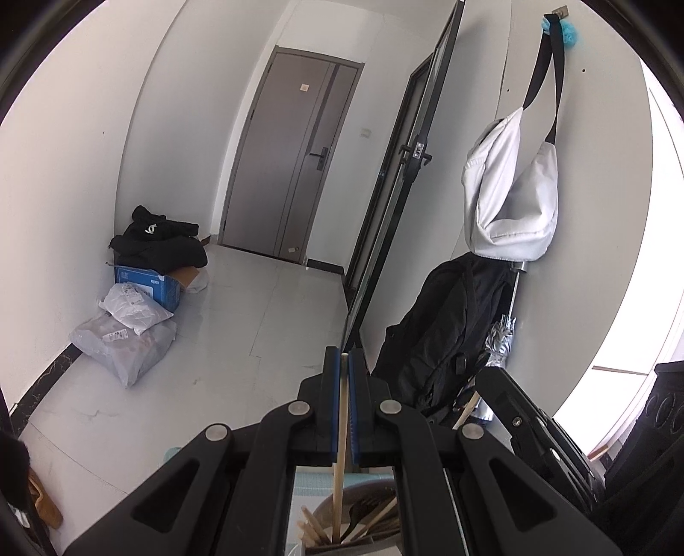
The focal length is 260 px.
The tiled floor at (240, 334) — depth? (in mm)
1229 mm
Please estimate how far the blue box at (145, 287) lies from the round utensil holder at (376, 488). (in mm)
1199 mm
What distance separates the blue box at (145, 287) from the camera? (in mm)
936 mm
The grey door at (295, 163) — depth? (in mm)
2086 mm
